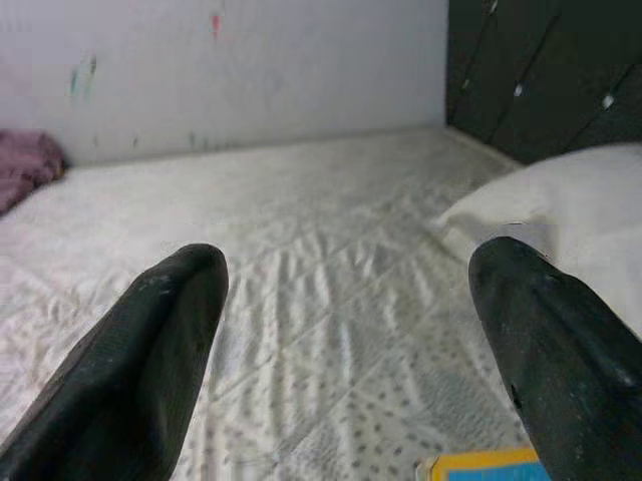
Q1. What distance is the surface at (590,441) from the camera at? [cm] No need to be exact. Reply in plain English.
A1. Estimated at 6 cm.

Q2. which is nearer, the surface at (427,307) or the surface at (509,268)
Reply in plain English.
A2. I'd say the surface at (509,268).

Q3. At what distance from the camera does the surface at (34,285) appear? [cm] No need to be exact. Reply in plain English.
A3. Estimated at 66 cm.

